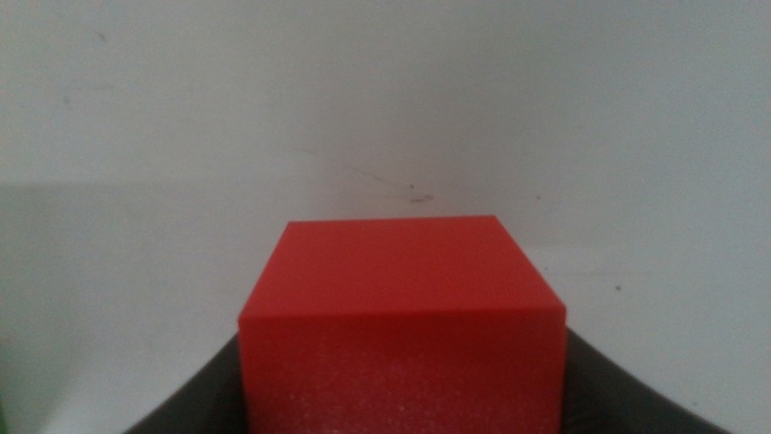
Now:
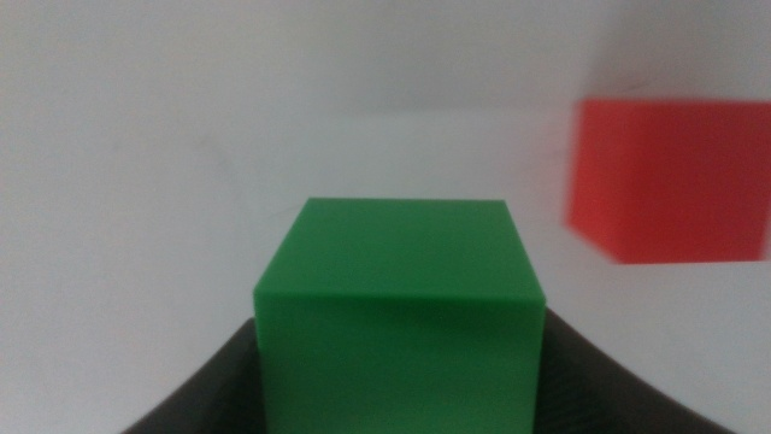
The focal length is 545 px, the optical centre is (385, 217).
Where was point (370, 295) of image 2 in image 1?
moved
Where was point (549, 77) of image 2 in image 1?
[322, 186]
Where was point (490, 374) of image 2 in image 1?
moved
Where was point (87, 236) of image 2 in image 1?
out of view
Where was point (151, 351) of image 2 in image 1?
out of view
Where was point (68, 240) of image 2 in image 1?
out of view
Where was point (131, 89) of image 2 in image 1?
out of view
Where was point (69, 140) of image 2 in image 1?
out of view
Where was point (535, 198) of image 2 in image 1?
hidden
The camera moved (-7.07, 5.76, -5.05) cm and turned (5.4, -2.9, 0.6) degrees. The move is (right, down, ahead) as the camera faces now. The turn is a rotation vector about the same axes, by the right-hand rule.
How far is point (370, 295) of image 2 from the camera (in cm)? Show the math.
In image 1: it moved, so can't triangulate
Depth ~ 9.7 cm
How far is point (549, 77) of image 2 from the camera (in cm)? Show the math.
In image 1: (322, 186)
Lens distortion: small
With the camera's turn undone = (322, 186) rotated by (-5.4, 2.9, -0.6) degrees = (350, 238)
Shift in x = 350 - 549 = -199 px
Pixels from centre = 350 - 385 = -35 px
Depth = (focal length * move right - pixels from centre * move ahead) / shift = (545 * (-7.07) - (-35) * (-5.05)) / (-199) = (-3853.15 - 176.75) / (-199) = -4029.9 / (-199) = 20.3 cm
